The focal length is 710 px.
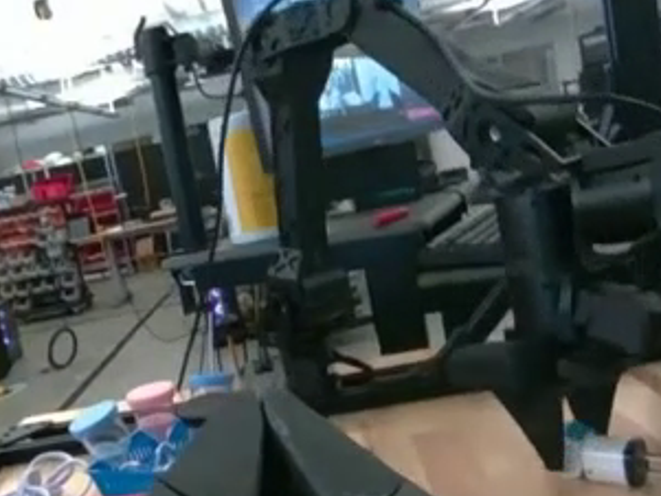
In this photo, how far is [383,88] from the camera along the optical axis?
1.395 meters

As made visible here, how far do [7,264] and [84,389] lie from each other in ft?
5.619

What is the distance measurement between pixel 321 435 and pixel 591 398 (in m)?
0.531

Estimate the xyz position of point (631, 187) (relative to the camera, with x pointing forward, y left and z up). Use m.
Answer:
(0.497, -0.187, 0.037)

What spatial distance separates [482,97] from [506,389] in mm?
210

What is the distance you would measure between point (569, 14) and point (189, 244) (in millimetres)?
4612

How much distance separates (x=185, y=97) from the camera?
124.7 cm

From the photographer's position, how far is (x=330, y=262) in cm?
75.4

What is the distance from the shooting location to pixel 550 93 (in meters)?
0.548

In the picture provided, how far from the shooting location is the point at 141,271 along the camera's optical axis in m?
5.048

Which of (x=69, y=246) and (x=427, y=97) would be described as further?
(x=69, y=246)

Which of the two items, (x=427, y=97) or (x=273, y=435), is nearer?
(x=273, y=435)

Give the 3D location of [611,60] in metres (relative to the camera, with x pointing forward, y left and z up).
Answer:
(0.747, -0.260, 0.177)

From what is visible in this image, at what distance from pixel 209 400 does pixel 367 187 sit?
2.853 feet

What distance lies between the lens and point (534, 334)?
535mm

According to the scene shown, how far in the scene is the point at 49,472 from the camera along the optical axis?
2.097 ft

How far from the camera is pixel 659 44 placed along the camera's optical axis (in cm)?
74.3

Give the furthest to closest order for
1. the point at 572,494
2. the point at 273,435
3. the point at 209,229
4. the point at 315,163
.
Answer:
the point at 209,229, the point at 315,163, the point at 572,494, the point at 273,435

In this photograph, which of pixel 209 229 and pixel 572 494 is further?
pixel 209 229

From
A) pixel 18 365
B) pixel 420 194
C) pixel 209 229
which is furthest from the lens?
pixel 18 365

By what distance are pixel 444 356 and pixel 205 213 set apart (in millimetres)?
597

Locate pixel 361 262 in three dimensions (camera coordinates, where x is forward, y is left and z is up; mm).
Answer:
(1099, -41, -22)

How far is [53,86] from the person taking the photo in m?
4.855
